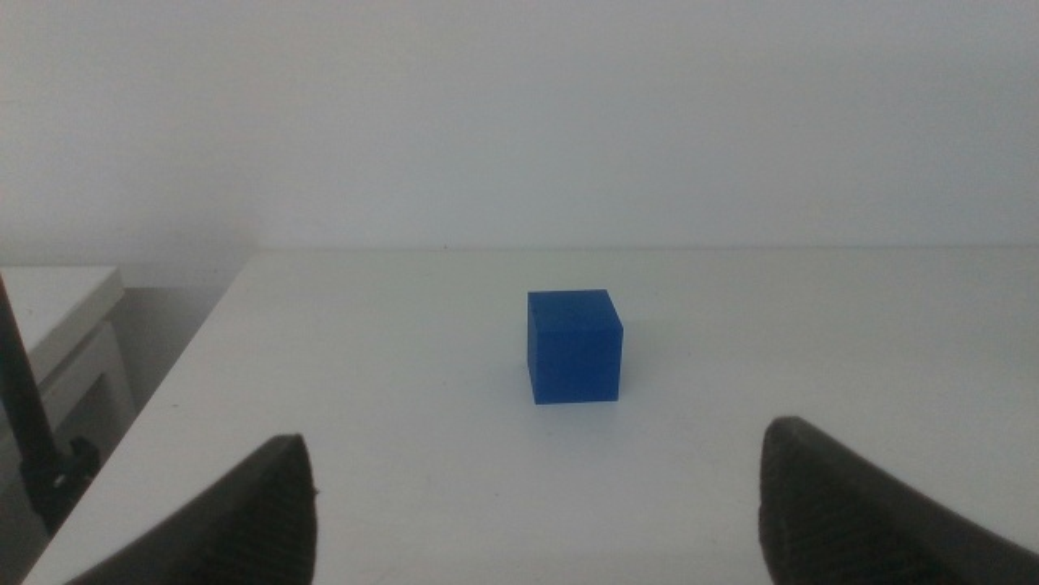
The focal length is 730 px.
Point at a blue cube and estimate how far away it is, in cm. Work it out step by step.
Position in the image: (575, 345)
Edge pixels: (575, 291), (575, 402)
Apparent span = 402 - 291 = 111 px
Actual span ≈ 6.7 cm
Distance = focal length · actual span / apparent span = 730 · 6.7 / 111 = 44.1 cm
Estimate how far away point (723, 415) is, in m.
0.427
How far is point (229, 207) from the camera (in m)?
0.633
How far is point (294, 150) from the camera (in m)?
0.611
